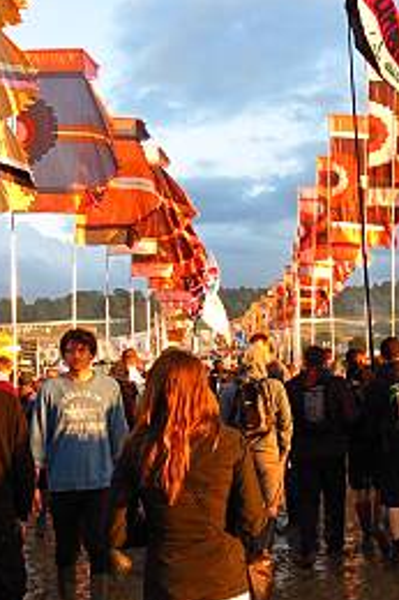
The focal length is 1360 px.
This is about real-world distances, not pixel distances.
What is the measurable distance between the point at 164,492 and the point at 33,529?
10954 mm

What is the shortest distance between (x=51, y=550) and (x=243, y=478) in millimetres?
9010

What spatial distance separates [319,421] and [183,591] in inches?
280

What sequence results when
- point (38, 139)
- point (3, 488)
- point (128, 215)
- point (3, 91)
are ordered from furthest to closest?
point (128, 215)
point (38, 139)
point (3, 91)
point (3, 488)

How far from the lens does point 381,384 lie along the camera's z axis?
11.9 metres

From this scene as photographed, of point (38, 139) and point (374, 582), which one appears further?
point (38, 139)

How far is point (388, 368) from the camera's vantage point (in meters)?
11.9

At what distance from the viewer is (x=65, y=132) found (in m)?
24.8

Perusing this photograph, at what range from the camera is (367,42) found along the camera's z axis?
1750 centimetres

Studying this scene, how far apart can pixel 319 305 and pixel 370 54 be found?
131ft

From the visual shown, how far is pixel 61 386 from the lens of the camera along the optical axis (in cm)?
876

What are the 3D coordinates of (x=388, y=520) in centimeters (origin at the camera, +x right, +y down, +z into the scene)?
(163, 189, 1168)

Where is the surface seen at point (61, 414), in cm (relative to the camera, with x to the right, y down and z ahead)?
(-89, 73, 873)

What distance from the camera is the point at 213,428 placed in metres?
4.87

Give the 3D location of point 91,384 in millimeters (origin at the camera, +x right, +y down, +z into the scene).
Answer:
(-699, 543, 8799)

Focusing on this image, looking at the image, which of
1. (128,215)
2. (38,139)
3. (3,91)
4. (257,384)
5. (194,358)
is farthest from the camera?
(128,215)

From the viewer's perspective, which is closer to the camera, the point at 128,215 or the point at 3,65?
the point at 3,65

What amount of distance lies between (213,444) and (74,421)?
13.0 feet

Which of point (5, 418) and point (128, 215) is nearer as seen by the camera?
point (5, 418)

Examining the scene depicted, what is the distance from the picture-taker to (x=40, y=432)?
877 cm

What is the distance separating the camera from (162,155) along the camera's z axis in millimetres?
40335

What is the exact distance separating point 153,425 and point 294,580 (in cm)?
657

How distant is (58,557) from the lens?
30.7ft
